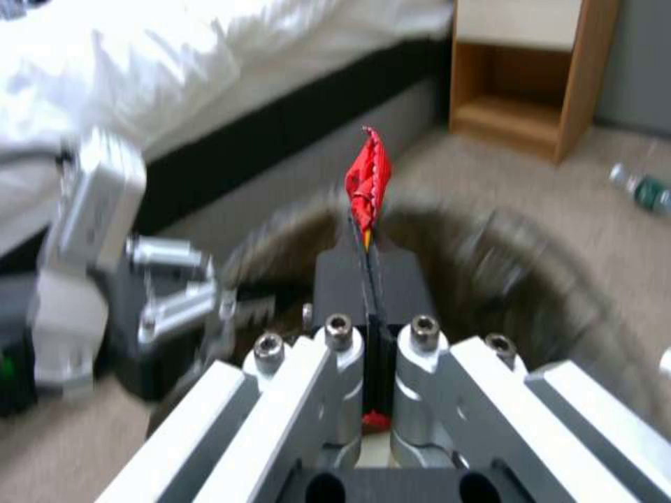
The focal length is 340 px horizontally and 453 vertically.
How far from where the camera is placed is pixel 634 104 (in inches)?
42.56

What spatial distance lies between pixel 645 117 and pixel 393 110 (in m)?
0.800

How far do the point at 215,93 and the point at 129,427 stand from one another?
1.689 ft

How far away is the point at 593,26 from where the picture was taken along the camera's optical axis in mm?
893

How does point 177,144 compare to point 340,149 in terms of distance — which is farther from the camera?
point 340,149

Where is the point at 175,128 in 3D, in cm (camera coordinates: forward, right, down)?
(64.2, -30.5, -17.6)

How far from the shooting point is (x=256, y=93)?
2.373 ft

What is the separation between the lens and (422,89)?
1148mm

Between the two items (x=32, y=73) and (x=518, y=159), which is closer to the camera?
(x=32, y=73)

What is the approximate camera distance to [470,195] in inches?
39.88

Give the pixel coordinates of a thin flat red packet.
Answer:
(369, 179)

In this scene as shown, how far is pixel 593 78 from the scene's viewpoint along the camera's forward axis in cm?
101.6

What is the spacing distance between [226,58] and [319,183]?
1.201 ft

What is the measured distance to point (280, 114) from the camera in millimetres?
808

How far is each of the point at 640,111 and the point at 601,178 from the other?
1.001 feet

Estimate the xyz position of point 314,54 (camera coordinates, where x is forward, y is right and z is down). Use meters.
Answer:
(0.801, -0.052, -0.348)

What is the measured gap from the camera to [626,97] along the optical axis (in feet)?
3.568

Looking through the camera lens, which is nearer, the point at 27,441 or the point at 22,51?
the point at 22,51
